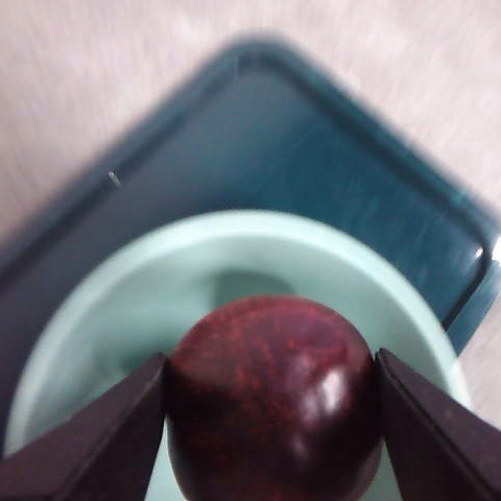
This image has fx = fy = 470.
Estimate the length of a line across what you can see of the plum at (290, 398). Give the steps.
Real size ≈ 4.8 cm
Edges: (166, 398), (377, 398)
Size in the image = 377 − 166 = 211 px
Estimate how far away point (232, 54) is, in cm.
22.1
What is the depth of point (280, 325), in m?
0.10
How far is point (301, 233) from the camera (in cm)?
14.1
